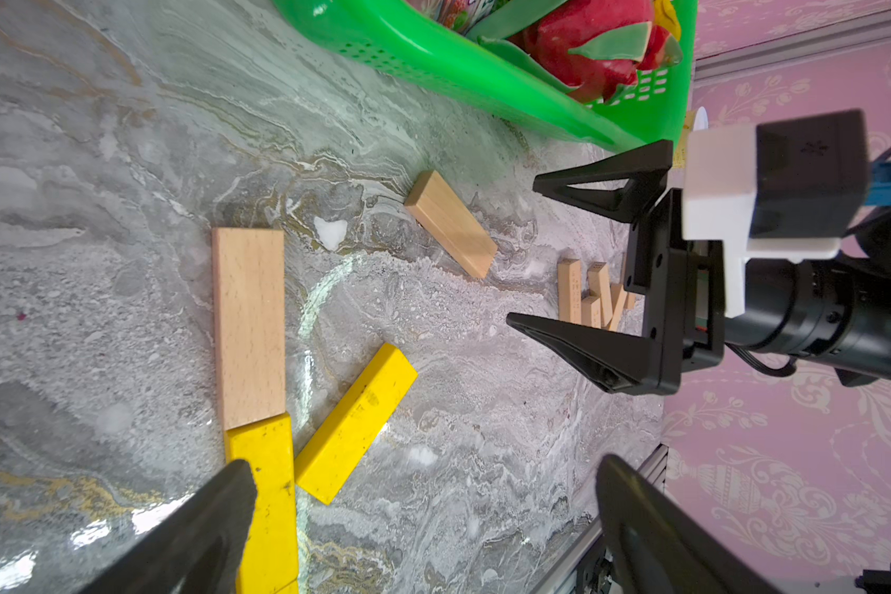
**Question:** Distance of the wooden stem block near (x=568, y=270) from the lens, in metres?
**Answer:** 0.378

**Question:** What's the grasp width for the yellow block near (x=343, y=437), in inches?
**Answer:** 1.3

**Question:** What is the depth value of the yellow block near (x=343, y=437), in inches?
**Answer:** 8.3

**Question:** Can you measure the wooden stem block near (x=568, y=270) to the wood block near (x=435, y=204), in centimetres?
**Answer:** 20.4

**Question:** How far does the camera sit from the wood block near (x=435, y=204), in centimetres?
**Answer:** 24.2

